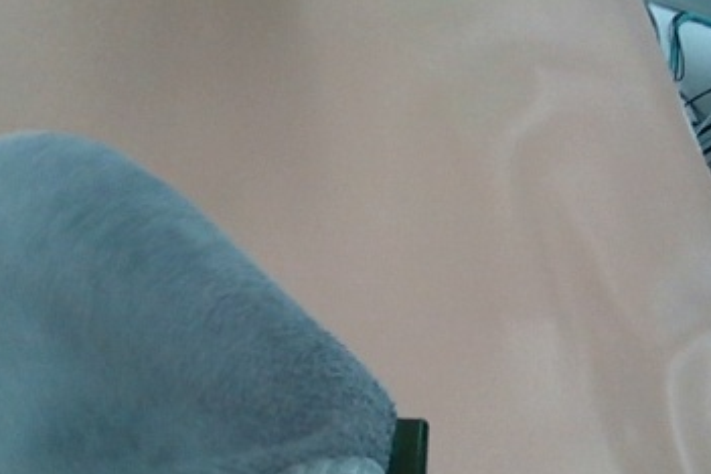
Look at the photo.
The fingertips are 28.4 centimetres off the table.
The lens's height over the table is 43.3 centimetres.
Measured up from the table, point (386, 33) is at 0.0 centimetres.
